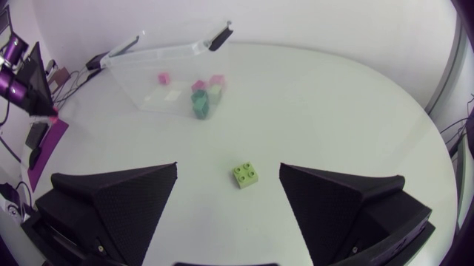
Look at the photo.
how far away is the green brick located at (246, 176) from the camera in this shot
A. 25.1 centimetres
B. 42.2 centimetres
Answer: A. 25.1 centimetres
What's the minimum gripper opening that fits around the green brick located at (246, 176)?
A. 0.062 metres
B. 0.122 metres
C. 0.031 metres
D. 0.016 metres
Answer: C. 0.031 metres
